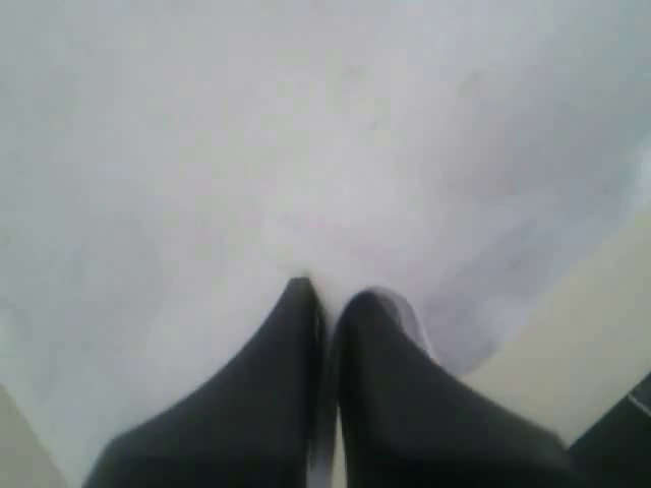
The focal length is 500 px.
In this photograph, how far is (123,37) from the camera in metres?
0.17

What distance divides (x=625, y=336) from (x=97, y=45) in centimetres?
24.1

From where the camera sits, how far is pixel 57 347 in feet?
0.56

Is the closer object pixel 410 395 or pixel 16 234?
pixel 410 395

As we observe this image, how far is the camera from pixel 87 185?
0.17m

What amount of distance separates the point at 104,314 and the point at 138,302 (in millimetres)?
12

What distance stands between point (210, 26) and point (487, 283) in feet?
0.48

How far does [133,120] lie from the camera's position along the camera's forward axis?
17.8 cm

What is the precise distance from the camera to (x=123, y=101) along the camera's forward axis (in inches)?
6.96

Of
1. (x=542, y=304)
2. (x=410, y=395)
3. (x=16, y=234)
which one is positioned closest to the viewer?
(x=410, y=395)

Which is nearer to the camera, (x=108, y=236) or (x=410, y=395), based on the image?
(x=410, y=395)

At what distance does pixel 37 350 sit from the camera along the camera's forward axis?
6.70 inches

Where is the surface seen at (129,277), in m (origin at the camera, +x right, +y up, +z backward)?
(-0.069, -0.020, -0.178)

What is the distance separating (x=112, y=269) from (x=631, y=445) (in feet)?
0.75

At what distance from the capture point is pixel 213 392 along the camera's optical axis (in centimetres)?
7.5

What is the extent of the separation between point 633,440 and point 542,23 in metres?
0.18

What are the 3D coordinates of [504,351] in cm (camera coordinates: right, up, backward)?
(7.4, -5.3, -20.7)

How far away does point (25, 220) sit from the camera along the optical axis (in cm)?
17.0

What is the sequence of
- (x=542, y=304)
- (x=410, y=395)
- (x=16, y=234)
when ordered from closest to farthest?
(x=410, y=395)
(x=16, y=234)
(x=542, y=304)

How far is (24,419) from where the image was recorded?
16.9 centimetres

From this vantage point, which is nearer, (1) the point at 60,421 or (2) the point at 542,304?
(1) the point at 60,421

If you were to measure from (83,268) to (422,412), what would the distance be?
0.14 meters

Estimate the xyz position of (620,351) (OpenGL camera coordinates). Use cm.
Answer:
(12.9, -5.6, -21.9)
